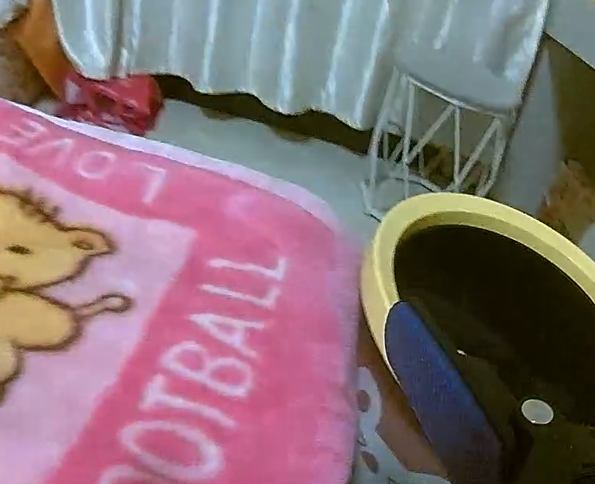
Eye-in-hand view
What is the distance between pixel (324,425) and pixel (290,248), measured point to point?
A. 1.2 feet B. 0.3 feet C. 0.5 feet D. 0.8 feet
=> C.
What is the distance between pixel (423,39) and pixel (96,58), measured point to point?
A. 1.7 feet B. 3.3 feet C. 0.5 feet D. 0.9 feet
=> B.
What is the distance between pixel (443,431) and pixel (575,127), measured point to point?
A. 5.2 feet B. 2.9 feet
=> A.
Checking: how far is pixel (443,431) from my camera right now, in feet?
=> 0.3 feet
